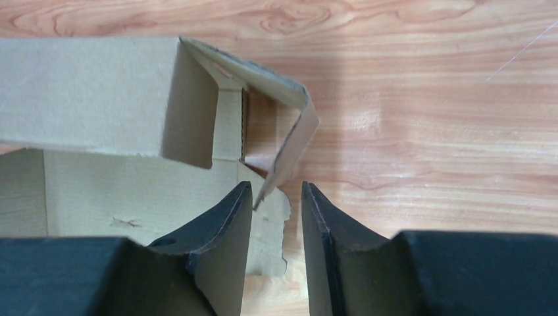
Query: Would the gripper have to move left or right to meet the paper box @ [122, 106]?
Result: left
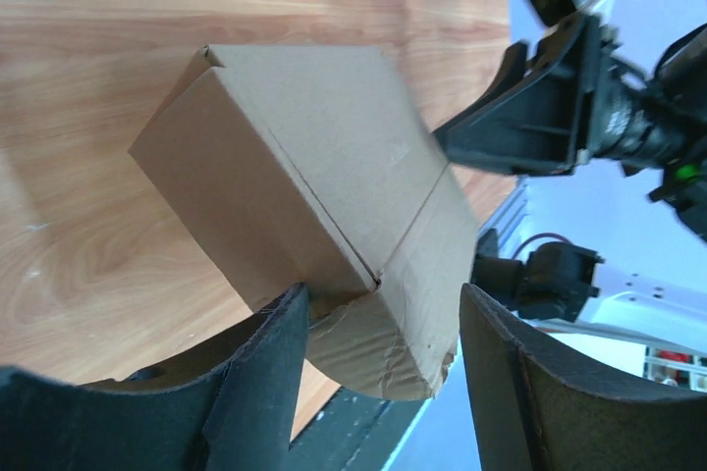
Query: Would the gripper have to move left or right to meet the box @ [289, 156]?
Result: left
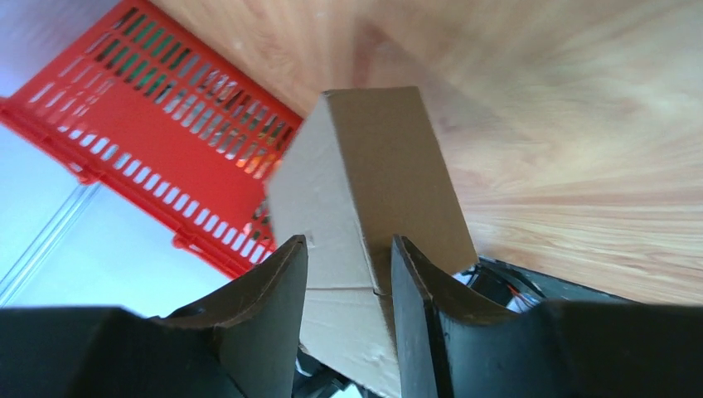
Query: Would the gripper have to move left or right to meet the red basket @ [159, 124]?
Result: left
